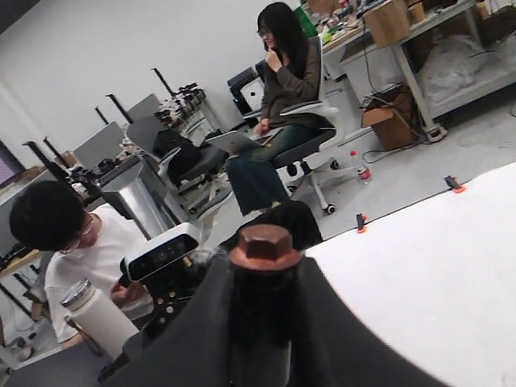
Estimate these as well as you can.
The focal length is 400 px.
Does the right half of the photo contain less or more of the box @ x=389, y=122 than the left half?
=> More.
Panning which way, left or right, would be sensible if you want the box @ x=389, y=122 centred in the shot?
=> Right.
